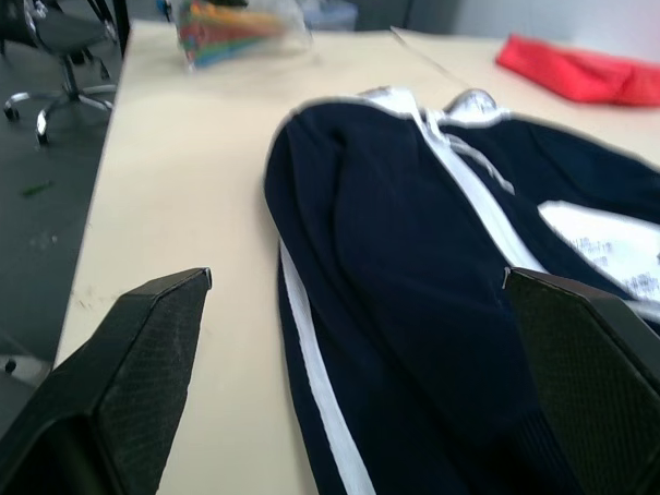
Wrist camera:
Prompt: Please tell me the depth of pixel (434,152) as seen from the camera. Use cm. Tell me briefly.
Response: Roughly 27.5 cm from the viewpoint.

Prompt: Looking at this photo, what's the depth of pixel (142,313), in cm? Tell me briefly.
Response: Roughly 6.9 cm.

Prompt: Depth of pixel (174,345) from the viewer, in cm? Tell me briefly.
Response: It's roughly 7.8 cm from the lens.

